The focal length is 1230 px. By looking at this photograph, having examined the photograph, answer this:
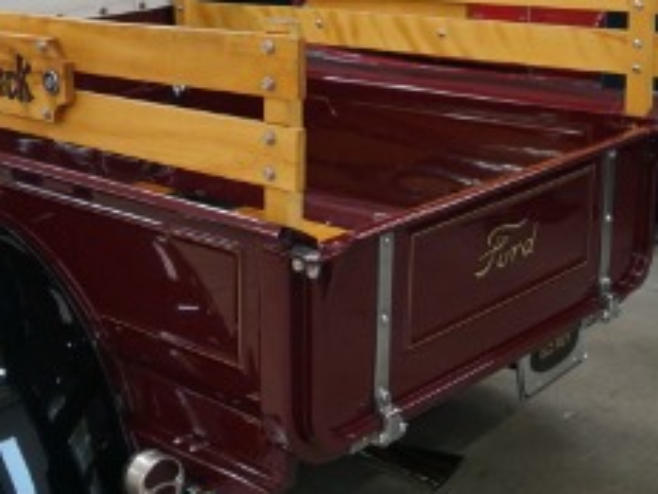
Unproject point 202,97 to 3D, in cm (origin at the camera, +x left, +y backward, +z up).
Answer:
(39, -379, 46)

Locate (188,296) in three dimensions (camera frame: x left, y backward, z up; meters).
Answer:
(0.28, -2.42, -0.10)

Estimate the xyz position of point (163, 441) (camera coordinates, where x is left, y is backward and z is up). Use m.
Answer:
(0.35, -2.59, -0.41)

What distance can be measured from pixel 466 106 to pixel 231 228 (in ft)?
4.25

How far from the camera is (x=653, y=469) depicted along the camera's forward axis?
3774 millimetres

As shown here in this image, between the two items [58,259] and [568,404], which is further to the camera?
[568,404]

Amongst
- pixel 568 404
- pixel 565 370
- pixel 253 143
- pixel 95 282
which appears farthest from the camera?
pixel 568 404

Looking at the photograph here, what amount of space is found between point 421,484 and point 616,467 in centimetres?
64

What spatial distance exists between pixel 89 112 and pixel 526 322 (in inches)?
47.9

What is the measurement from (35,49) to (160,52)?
330 millimetres

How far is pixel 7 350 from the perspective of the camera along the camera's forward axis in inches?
97.2

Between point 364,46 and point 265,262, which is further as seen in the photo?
point 364,46

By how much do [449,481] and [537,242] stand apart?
911 millimetres

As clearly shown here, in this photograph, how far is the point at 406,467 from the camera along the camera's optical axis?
354cm

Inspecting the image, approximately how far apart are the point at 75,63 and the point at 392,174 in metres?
1.31

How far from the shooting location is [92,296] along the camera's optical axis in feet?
8.63

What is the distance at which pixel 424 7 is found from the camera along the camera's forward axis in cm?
413

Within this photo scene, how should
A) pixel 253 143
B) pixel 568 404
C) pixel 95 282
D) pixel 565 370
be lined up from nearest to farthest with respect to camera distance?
pixel 253 143 < pixel 95 282 < pixel 565 370 < pixel 568 404

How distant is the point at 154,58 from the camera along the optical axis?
2.34 metres

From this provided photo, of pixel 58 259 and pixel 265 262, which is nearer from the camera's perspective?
pixel 265 262

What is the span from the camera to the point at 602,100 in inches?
131

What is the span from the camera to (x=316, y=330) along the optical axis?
91.4 inches

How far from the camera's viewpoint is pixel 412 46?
3593 millimetres
